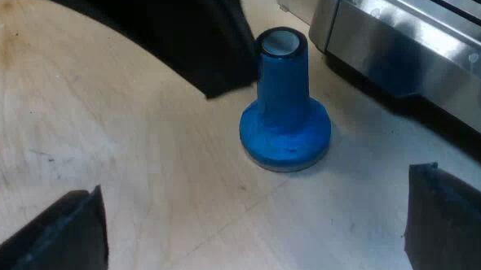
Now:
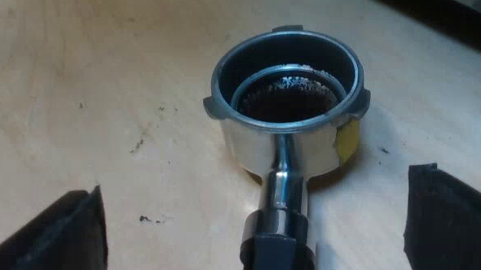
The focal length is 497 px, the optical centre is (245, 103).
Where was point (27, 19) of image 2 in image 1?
[129, 172]
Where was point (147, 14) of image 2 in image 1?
[260, 181]
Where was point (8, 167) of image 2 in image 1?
out of view
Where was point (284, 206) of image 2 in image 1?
out of view
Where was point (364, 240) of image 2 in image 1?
out of view
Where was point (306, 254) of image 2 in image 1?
out of view
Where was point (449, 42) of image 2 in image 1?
out of view
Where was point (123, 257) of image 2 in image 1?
out of view
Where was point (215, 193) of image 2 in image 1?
out of view
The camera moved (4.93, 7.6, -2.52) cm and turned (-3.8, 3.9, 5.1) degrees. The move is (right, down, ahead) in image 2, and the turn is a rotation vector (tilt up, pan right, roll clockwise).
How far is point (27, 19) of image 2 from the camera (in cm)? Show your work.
Match in image 1: (129, 172)
Lens distortion: small
Without the rotation = (129, 172) rotated by (3.8, -3.9, -5.1) degrees = (99, 151)
Parallax in y = 151 - 19 = 132 px
Pixels from centre = 151 - 103 = 48 px
Depth = (focal length * move down - pixels from centre * move ahead) / parallax = (497 * 7.6 - 48 * (-2.52)) / 132 = (3777.2 - (-120.96)) / 132 = 3898.16 / 132 = 29.5 cm
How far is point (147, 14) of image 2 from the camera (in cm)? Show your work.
Match in image 1: (260, 181)
Lens distortion: small
Without the rotation = (260, 181) rotated by (3.8, -3.9, -5.1) degrees = (232, 147)
Parallax in y = 147 - 14 = 133 px
Pixels from centre = 147 - 103 = 44 px
Depth = (focal length * move down - pixels from centre * move ahead) / parallax = (497 * 7.6 - 44 * (-2.52)) / 133 = (3777.2 - (-110.88)) / 133 = 3888.08 / 133 = 29.2 cm
